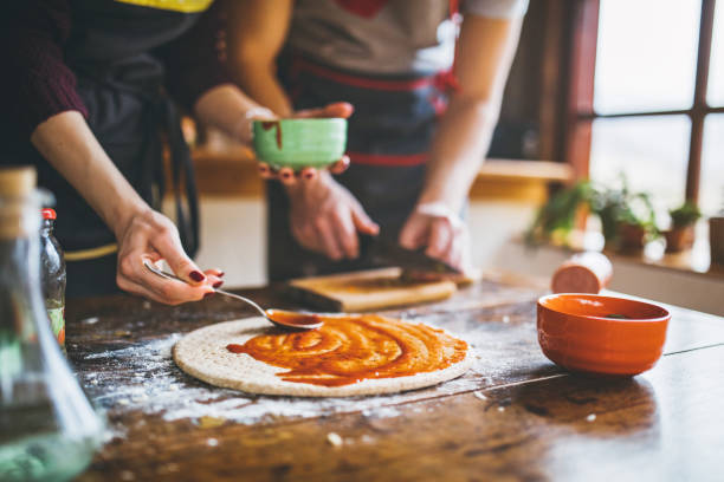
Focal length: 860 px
The maximum extent of the metal spoon located at [269, 314] is roughly 22cm.
Judging from the image, the pizza dough located at [267, 379] is about 29cm long.
The picture puts the green ceramic bowl located at [301, 142] at a depth of 105cm.
From the lens, the pizza dough located at [267, 379] is about 80cm away.
The direct distance between the pizza dough located at [267, 379] and the metal spoon located at [269, 314] works out to 20cm.
